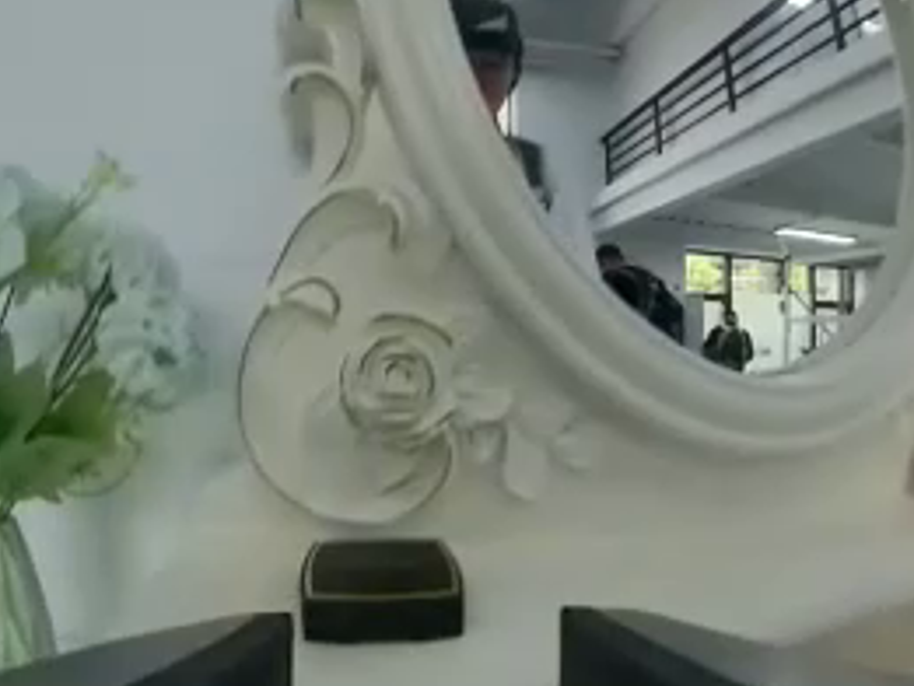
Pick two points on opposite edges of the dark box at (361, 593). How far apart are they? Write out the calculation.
Real span ~ 6.4 cm
Opposite edges: (299, 593), (464, 593)
Span in pixels = 464 - 299 = 165 px
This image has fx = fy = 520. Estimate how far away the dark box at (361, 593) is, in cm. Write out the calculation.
Depth = focal length * real span / span in pixels = 520 * 6.4 / 165 = 20.2 cm
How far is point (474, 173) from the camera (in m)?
0.27
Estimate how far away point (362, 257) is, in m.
0.28
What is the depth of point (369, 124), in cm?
27.0
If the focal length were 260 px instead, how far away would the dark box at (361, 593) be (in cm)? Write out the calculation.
Depth = focal length * real span / span in pixels = 260 * 6.4 / 165 = 10.1 cm
